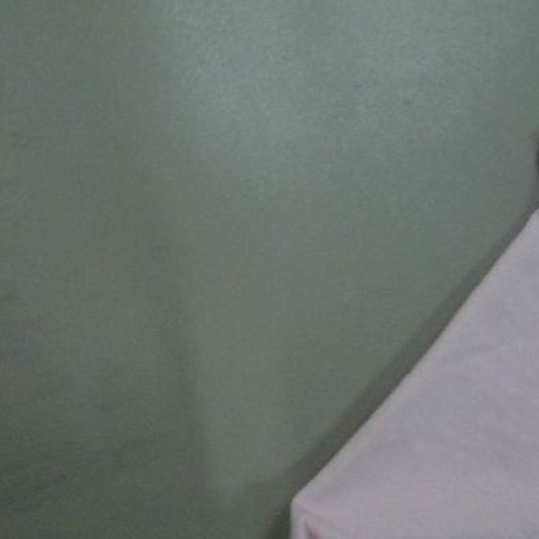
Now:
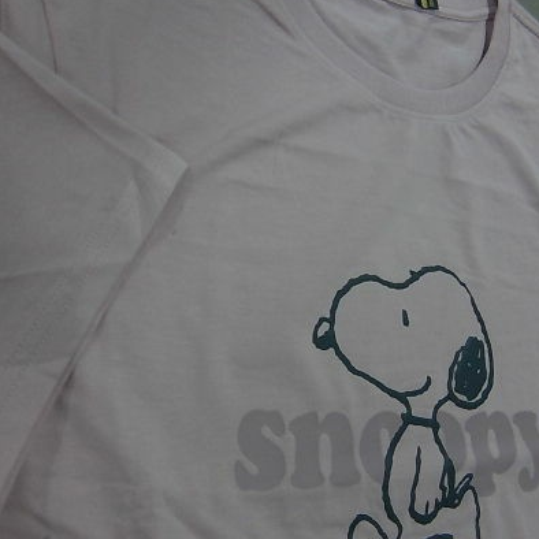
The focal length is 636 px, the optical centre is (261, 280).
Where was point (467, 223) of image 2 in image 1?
out of view
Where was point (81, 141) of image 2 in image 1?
out of view
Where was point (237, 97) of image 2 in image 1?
out of view
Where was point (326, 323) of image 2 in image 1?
out of view
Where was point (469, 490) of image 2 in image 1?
out of view
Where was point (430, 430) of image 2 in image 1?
out of view
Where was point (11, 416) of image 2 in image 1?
out of view
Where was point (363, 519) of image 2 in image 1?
out of view
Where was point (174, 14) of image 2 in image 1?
out of view
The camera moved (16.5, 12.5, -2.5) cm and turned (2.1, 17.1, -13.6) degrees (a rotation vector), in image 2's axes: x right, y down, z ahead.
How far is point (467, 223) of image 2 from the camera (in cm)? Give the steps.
Match in image 1: out of view, so can't triangulate
Depth ≈ 37.4 cm
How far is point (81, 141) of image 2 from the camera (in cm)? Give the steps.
Match in image 1: out of view, so can't triangulate
Depth ≈ 27.0 cm
